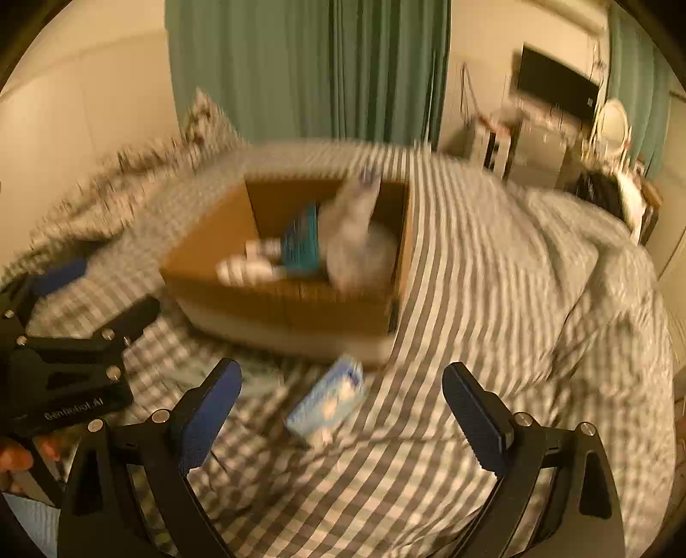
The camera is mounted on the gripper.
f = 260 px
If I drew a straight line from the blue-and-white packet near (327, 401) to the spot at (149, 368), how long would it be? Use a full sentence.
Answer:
The Euclidean distance from the blue-and-white packet near (327, 401) to the spot at (149, 368) measures 7.4 inches.
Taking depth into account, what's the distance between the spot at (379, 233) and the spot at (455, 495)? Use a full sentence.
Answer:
From the spot at (379, 233) to the spot at (455, 495) it is 9.5 inches.
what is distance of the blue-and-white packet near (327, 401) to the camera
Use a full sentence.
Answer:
Relative to the camera, the blue-and-white packet near (327, 401) sits at a depth of 7.0 inches.
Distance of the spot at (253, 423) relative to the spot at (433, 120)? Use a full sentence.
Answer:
The vector from the spot at (433, 120) to the spot at (253, 423) has a length of 88.3 inches.
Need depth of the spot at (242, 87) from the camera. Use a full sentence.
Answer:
The spot at (242, 87) has a depth from the camera of 34.4 inches.
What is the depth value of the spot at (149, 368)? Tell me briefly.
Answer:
The depth of the spot at (149, 368) is 8.2 inches.
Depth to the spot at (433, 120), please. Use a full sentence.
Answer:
The distance from the camera to the spot at (433, 120) is 67.4 inches.
